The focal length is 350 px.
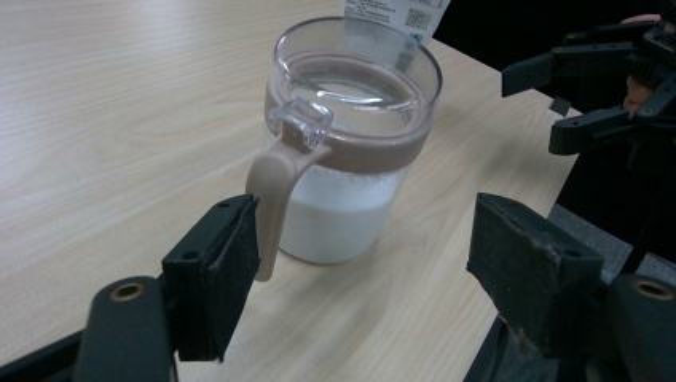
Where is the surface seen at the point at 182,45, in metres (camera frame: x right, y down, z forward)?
(-0.156, -0.147, 0.347)

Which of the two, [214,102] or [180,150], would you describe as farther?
[214,102]

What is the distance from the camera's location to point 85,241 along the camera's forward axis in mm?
181

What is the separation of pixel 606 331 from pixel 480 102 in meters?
0.362

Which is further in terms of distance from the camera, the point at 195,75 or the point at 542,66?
the point at 195,75

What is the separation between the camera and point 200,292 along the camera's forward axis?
0.066m

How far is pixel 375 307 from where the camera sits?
189mm

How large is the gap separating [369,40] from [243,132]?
0.430 feet

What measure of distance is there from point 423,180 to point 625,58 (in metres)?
0.159

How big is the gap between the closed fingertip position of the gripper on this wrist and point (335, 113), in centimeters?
4.9

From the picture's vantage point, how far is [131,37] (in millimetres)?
337

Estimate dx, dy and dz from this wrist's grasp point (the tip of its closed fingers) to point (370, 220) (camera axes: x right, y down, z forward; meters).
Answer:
(0.007, 0.009, 0.070)

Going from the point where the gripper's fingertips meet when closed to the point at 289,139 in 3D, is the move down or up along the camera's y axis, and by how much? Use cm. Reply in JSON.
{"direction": "up", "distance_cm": 2.5}

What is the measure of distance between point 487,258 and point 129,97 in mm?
286

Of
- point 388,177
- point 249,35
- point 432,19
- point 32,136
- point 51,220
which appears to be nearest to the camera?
point 388,177

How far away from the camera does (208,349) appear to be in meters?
0.070

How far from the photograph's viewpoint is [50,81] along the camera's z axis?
26.3 centimetres

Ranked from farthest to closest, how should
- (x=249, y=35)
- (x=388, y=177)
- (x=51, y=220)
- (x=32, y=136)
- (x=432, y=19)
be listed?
(x=249, y=35) → (x=432, y=19) → (x=32, y=136) → (x=51, y=220) → (x=388, y=177)

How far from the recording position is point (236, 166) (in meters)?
0.243

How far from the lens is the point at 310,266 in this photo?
19.9cm

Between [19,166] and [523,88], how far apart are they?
35.3 centimetres

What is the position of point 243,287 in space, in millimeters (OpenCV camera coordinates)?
(-23, 24, 86)

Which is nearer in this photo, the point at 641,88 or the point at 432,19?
the point at 641,88

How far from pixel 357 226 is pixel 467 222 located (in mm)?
109

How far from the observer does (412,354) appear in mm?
174

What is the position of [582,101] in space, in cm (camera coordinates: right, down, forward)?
(20.3, -7.4, 28.1)

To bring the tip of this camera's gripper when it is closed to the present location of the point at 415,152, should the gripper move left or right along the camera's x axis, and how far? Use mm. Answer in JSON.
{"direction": "right", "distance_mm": 24}
